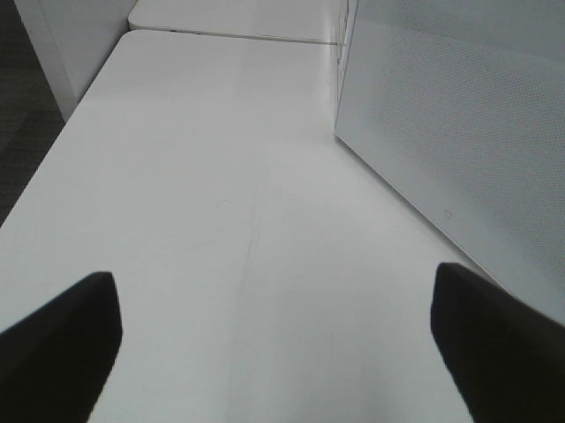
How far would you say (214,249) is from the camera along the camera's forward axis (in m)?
0.43

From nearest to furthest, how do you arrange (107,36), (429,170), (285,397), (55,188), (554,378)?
(554,378), (285,397), (429,170), (55,188), (107,36)

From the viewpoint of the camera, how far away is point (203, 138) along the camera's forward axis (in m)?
0.54

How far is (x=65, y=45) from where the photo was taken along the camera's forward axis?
0.55 m

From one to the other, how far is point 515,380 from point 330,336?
0.30 m

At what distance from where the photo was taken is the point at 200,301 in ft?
1.29

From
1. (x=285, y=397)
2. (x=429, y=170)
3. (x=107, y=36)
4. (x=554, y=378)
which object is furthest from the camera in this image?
(x=107, y=36)

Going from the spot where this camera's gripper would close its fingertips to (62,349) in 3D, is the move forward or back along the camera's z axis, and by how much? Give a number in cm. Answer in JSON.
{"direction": "back", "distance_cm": 2.9}

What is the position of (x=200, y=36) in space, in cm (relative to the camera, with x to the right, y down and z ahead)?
(-12.9, -25.2, 70.6)

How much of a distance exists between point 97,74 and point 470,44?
0.51 meters

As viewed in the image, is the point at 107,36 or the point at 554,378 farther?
the point at 107,36

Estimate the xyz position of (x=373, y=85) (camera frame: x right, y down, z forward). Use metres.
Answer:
(0.095, -0.109, 0.445)

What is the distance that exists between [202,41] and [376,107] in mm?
362

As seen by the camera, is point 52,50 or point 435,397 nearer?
point 435,397

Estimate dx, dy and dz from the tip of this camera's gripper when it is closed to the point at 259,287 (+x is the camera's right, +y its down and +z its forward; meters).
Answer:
(-0.020, 0.057, 0.285)

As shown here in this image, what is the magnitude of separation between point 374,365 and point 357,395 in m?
0.03

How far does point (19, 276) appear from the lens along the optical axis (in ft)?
1.32

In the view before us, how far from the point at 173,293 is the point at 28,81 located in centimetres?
166.1

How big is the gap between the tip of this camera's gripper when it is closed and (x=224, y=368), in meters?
0.26

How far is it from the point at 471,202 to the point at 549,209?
0.07 metres

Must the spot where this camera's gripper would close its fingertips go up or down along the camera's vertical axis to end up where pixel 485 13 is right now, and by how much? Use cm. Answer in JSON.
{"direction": "up", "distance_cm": 16.1}

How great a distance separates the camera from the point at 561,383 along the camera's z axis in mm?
72

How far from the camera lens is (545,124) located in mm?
310

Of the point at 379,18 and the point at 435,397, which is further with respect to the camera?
the point at 379,18

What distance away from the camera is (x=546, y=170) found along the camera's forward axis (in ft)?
1.05

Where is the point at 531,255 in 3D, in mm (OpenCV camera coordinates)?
(206, 52, 361)

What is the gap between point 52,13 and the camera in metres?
0.51
